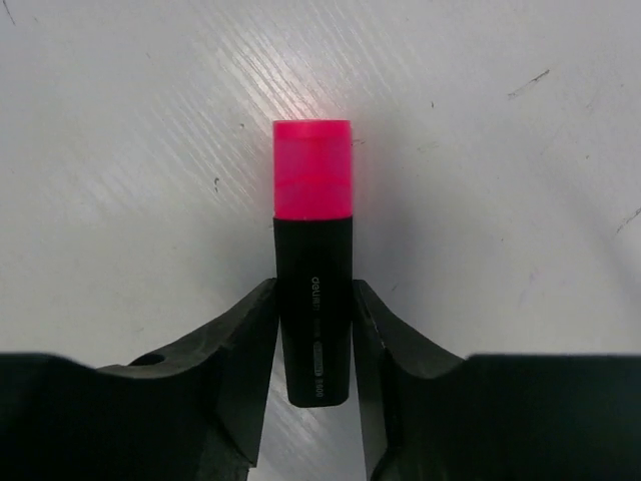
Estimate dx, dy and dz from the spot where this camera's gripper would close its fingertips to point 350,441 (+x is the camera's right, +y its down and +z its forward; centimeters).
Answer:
(1.4, 6.4, 1.1)

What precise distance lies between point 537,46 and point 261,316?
12.6 cm

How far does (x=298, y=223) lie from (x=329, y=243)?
0.037 feet

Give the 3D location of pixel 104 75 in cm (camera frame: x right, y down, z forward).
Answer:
(-7.6, -5.5, 13.1)

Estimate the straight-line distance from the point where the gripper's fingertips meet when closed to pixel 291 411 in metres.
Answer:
0.052

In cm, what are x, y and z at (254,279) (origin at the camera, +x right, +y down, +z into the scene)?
(-2.8, 1.5, 14.6)

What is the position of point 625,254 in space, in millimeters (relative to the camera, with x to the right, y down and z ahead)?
(111, 6, 146)

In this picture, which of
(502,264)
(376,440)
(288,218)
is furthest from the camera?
(502,264)

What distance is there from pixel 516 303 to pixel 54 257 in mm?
174

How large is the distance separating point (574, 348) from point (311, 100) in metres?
0.138

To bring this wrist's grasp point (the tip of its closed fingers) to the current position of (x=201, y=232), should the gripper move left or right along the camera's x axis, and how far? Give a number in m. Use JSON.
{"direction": "left", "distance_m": 0.040}

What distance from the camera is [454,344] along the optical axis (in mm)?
152

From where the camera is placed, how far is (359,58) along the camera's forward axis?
0.131m

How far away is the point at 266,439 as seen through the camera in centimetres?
15.9

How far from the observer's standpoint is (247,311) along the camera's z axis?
10.9cm

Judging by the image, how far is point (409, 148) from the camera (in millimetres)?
137

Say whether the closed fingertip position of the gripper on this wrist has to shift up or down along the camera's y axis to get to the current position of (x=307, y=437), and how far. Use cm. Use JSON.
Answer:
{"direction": "down", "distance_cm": 6.2}

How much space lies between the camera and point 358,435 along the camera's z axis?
160 millimetres

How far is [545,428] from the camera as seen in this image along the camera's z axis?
0.030 m

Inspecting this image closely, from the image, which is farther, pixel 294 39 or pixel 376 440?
pixel 294 39

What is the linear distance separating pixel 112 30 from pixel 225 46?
0.123 ft

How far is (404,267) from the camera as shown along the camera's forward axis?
0.478 feet

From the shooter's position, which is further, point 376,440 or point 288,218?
point 288,218

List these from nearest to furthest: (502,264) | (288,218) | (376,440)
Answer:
(376,440) < (288,218) < (502,264)

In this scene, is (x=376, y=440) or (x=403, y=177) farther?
(x=403, y=177)

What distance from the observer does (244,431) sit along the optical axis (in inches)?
3.69

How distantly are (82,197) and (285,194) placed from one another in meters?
0.076
